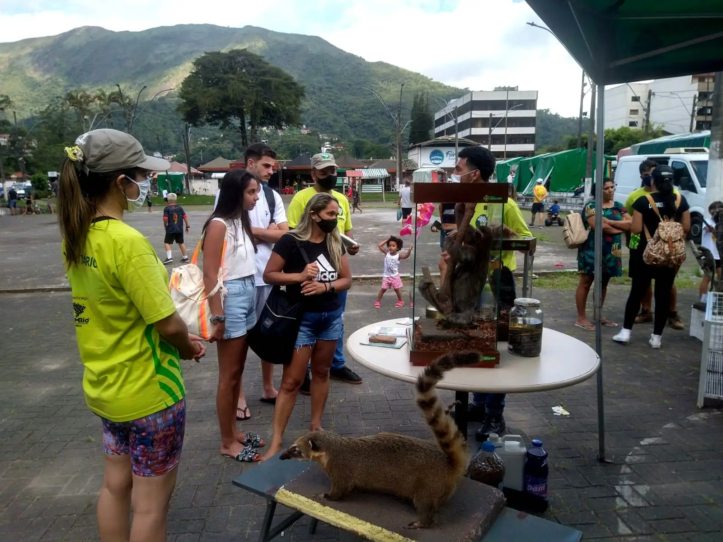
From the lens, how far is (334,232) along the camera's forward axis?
3336mm

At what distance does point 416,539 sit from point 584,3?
266cm

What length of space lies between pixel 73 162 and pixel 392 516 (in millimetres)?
1877

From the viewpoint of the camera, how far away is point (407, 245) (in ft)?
34.3

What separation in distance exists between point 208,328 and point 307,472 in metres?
1.03

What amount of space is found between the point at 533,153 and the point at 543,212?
194 feet

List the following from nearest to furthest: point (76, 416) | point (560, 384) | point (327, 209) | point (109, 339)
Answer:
point (109, 339), point (560, 384), point (327, 209), point (76, 416)

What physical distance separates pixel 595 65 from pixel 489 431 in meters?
2.64

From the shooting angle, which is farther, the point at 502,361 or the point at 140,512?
the point at 502,361

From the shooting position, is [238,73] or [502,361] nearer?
[502,361]

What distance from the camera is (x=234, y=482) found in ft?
7.69

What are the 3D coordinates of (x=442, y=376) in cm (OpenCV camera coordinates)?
(33, 44, 204)

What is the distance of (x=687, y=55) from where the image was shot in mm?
3268

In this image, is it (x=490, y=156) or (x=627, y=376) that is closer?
(x=490, y=156)

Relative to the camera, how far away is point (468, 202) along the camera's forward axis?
2.57 m

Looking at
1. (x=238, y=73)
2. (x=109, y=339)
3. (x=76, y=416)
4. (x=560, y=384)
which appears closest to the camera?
(x=109, y=339)

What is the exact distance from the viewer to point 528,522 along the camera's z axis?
207 centimetres

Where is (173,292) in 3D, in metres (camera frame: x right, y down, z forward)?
(-1.07, 0.12, 2.80)

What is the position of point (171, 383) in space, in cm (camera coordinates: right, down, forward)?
(-78, 46, 201)

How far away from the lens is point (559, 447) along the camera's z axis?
3592 mm

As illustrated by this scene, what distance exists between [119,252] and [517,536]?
191 cm

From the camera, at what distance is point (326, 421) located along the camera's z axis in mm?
4012

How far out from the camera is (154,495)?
2010 millimetres
